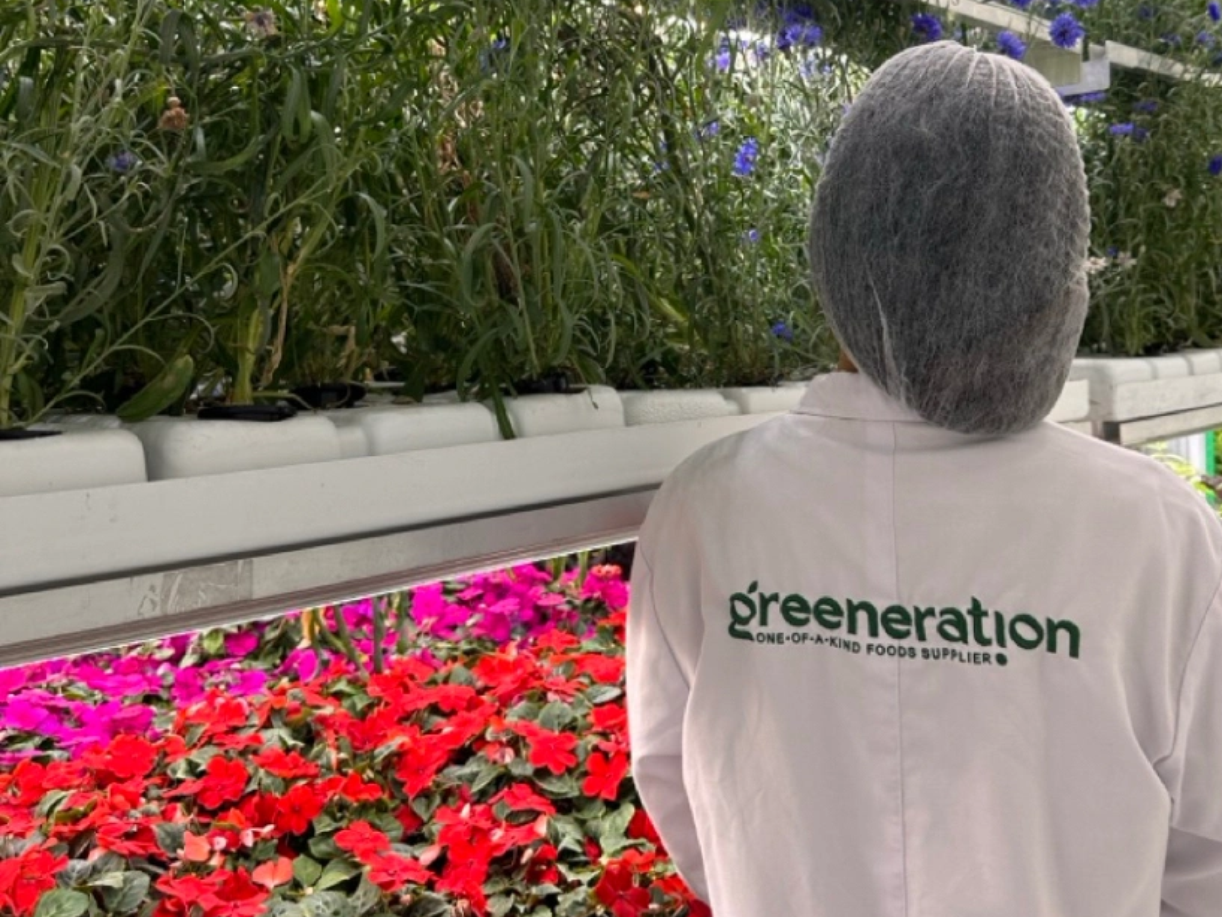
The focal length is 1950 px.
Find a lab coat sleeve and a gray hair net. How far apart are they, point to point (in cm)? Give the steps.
Lab coat sleeve: at (1218, 798), depth ≈ 135.9 cm
Gray hair net: at (956, 238), depth ≈ 127.9 cm
Difference across the image ≈ 42.7 cm
Depth difference = 135.9 − 127.9 = 8.0 cm
Total distance = √(difference across the image² + depth difference²) = √(42.7² + 8.0²) = 43.4 cm
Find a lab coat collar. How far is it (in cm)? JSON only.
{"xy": [862, 404], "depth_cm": 137.3}
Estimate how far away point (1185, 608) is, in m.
1.325
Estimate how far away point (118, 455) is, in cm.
111.9
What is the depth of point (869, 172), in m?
1.299
